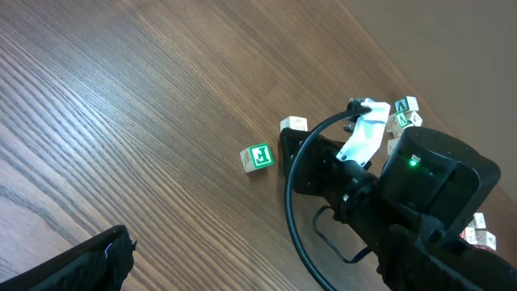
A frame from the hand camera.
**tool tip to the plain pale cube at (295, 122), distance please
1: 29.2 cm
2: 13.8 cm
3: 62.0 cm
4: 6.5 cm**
1: 29.2 cm

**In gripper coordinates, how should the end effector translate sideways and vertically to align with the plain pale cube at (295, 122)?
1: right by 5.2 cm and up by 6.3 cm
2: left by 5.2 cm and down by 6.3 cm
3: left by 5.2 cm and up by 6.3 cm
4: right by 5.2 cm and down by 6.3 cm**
4: right by 5.2 cm and down by 6.3 cm

